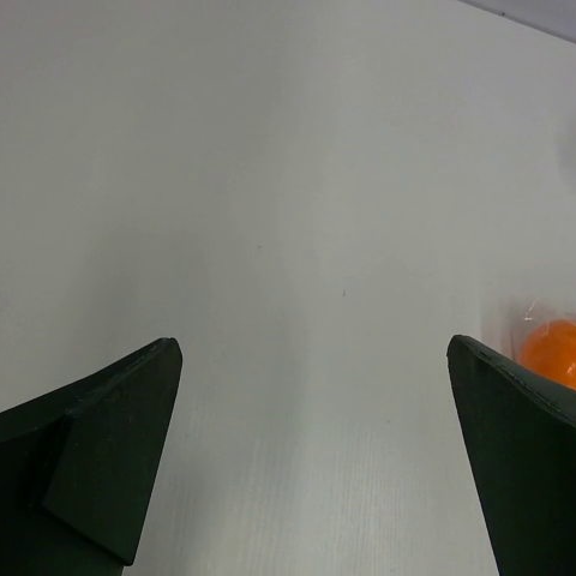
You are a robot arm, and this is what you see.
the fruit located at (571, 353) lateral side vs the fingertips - Right.
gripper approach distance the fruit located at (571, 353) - 12.9 cm.
